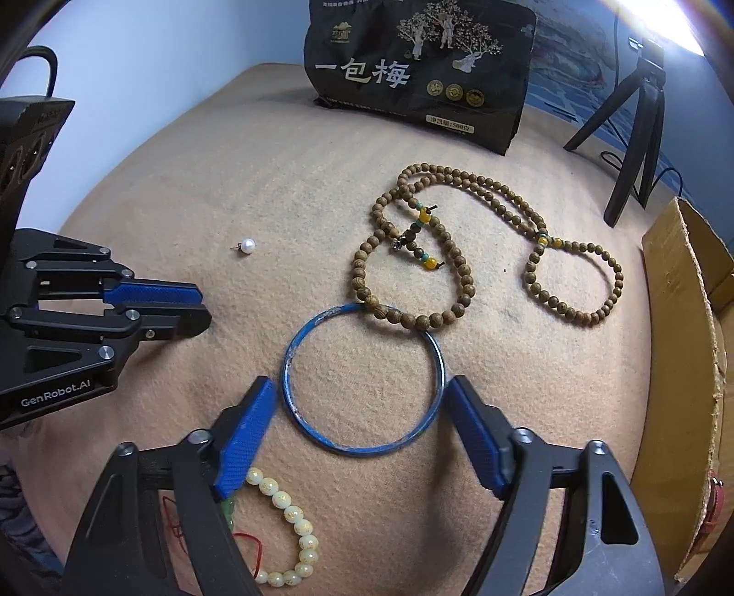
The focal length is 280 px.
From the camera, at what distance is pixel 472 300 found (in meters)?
0.135

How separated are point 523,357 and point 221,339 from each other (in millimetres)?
150

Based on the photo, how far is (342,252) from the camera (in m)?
0.154

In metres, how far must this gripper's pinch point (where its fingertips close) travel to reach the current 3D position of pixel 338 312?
0.035

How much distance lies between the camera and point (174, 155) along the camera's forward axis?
243 millimetres

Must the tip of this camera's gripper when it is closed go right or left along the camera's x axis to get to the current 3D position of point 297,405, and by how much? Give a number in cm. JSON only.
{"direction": "left", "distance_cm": 2.9}

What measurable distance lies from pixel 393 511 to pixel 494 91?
289mm

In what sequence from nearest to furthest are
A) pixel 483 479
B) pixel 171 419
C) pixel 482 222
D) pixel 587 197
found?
pixel 483 479 → pixel 171 419 → pixel 482 222 → pixel 587 197

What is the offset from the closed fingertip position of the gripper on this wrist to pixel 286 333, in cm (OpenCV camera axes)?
(-3.7, -2.3, 0.2)

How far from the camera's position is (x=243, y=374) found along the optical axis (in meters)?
0.122

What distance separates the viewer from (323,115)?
0.252 m

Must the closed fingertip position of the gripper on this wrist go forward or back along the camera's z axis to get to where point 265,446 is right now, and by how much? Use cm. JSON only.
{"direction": "back", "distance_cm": 2.4}

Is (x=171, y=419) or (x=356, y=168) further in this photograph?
(x=356, y=168)

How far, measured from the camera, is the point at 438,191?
17.7cm

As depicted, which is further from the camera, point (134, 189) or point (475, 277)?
point (134, 189)

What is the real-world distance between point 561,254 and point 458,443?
0.135 m

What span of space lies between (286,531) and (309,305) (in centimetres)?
10.8

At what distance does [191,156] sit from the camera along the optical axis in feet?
0.764

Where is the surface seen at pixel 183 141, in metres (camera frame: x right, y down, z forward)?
(-0.226, -0.206, 0.260)

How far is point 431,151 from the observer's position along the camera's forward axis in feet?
0.674

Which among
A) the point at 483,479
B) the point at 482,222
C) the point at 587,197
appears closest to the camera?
the point at 483,479

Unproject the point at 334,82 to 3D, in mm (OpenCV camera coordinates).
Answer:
(-30, -242, 236)

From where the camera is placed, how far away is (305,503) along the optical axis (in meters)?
0.093

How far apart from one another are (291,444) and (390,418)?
4.3 centimetres

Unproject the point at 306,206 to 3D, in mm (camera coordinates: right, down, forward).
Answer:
(-36, -64, 175)

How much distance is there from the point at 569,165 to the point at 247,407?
0.337m

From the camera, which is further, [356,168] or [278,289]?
[356,168]
